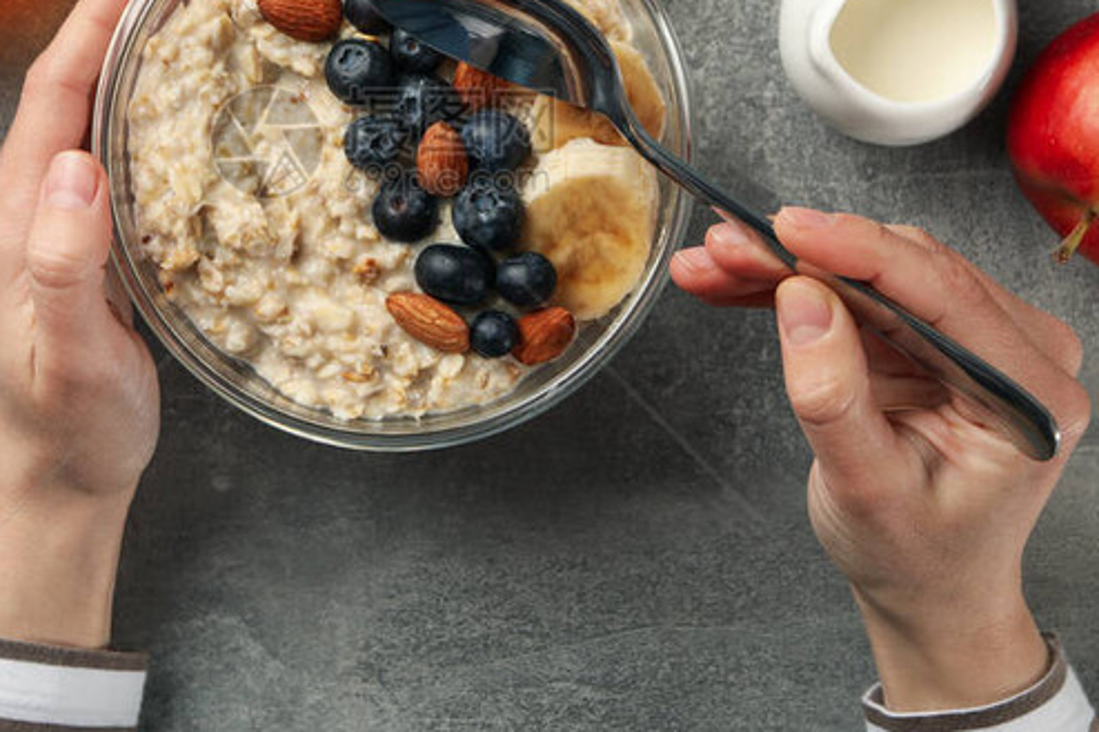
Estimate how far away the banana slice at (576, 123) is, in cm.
56.9
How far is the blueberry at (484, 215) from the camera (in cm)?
55.2
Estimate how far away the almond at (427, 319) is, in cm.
55.9
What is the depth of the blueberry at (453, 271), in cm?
55.3
